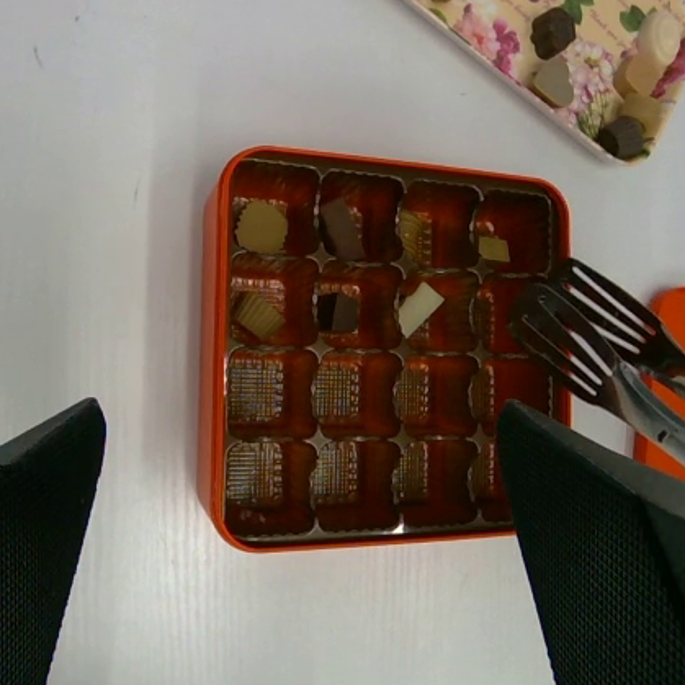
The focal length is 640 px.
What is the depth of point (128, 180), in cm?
32.5
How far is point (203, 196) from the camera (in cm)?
33.5
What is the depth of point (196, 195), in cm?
33.4
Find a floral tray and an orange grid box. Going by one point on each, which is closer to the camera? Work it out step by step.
Floral tray: at (509, 28), depth ~ 38.9 cm
Orange grid box: at (218, 353), depth ~ 28.3 cm
Compare the depths: 28.3 < 38.9
Closer: orange grid box
